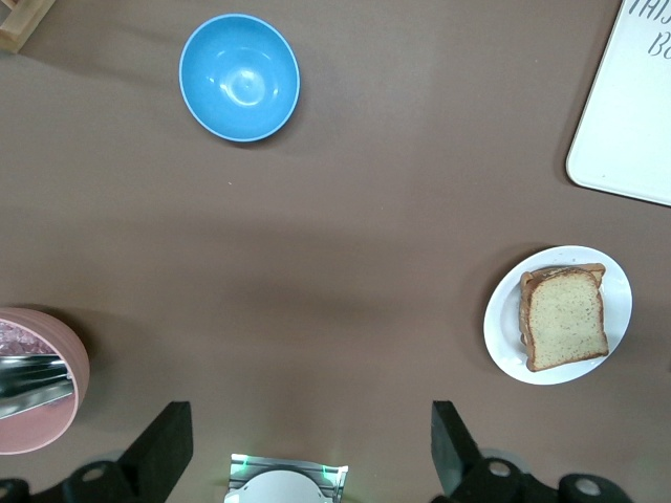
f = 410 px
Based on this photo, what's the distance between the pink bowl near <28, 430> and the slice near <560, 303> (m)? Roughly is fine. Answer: around 0.75 meters
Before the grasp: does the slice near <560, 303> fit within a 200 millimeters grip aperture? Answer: yes
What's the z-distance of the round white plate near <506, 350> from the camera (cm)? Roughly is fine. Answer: around 62 centimeters
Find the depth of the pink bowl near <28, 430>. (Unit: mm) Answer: around 550 millimeters
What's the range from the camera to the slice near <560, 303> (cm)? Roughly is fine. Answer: around 56 centimeters
